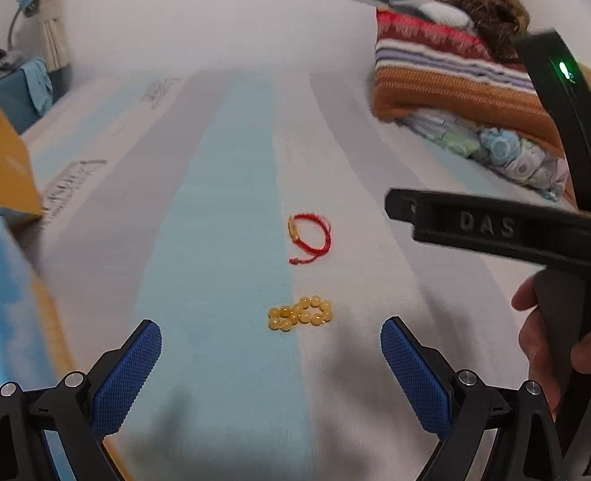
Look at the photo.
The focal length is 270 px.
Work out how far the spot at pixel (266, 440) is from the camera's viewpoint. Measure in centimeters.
16

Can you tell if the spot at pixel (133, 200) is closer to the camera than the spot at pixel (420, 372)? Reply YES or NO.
NO

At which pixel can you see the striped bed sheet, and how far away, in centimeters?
(219, 232), 31cm

